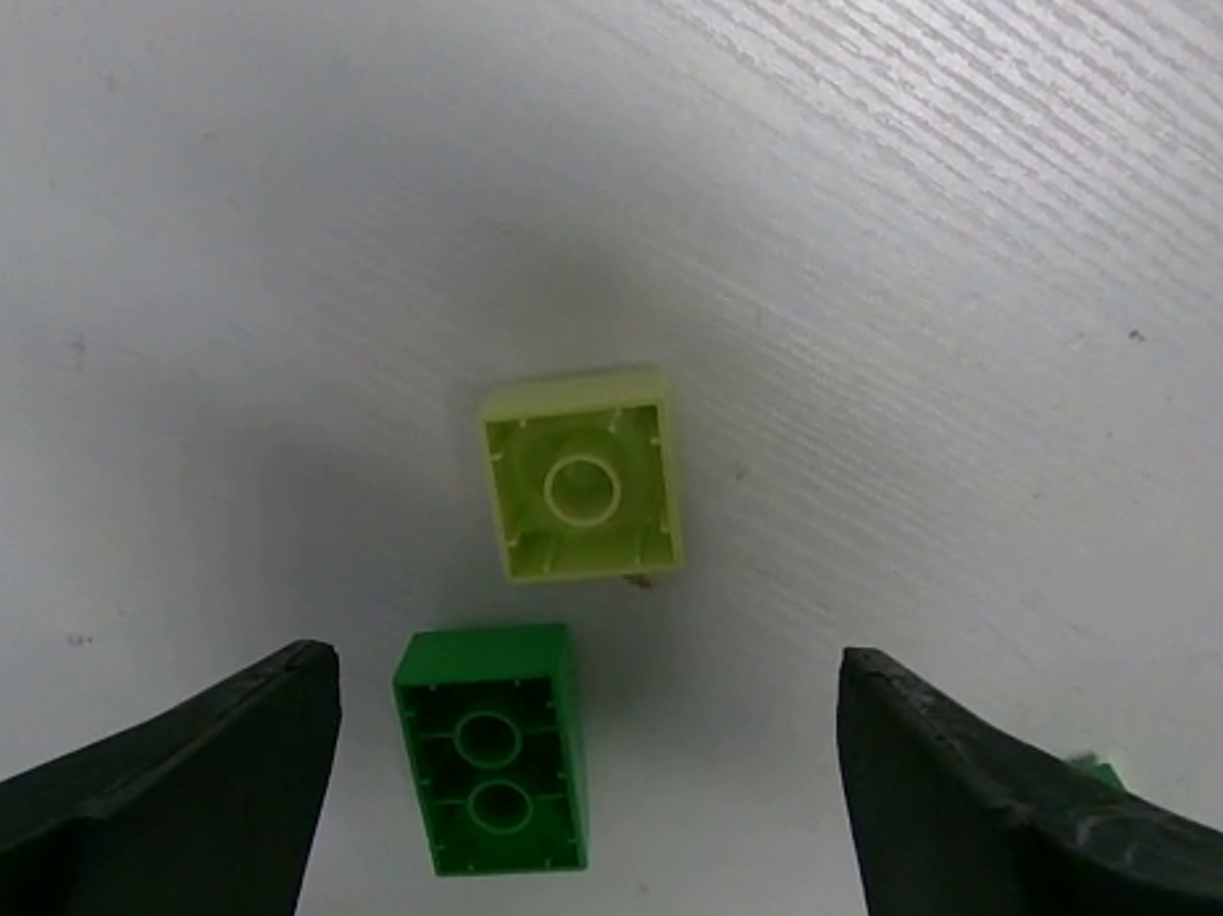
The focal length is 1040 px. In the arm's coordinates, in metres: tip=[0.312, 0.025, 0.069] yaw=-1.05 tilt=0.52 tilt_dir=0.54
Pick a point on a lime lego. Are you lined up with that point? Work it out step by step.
Lime lego: pixel (579, 475)
Spot straight below the gripper: (593, 575)
Offset right in the image ≈ -0.002 m
Offset up in the image ≈ 0.016 m
Image right, in the arm's axes = (cos(yaw), sin(yaw)) = (cos(-1.05), sin(-1.05)) = (0.498, -0.867)
Image up, in the arm's axes = (-sin(yaw), cos(yaw)) = (0.867, 0.498)
Move = offset right · image right + offset up · image up = -0.002 · (0.498, -0.867) + 0.016 · (0.867, 0.498) = (0.013, 0.010) m
New position = tip + move = (0.312, 0.025) + (0.013, 0.010) = (0.325, 0.035) m
Distance to move = √(0.013² + 0.010²) = 0.016 m
Lined up (within 0.02 m)? 0.016 < 0.02, so yes
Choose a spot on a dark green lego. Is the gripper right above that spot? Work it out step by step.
Dark green lego: pixel (493, 748)
Spot straight below the gripper: (593, 575)
Offset right in the image ≈ -0.020 m
Offset up in the image ≈ -0.039 m
Image right, in the arm's axes = (cos(yaw), sin(yaw)) = (cos(-1.05), sin(-1.05)) = (0.498, -0.867)
Image up, in the arm's axes = (-sin(yaw), cos(yaw)) = (0.867, 0.498)
Move = offset right · image right + offset up · image up = -0.020 · (0.498, -0.867) + (-0.039) · (0.867, 0.498) = (-0.044, -0.002) m
New position = tip + move = (0.312, 0.025) + (-0.044, -0.002) = (0.268, 0.023) m
Distance to move = √((-0.044)² + (-0.002)²) = 0.044 m
Lined up (within 0.02 m)? 0.044 ≥ 0.02, so no
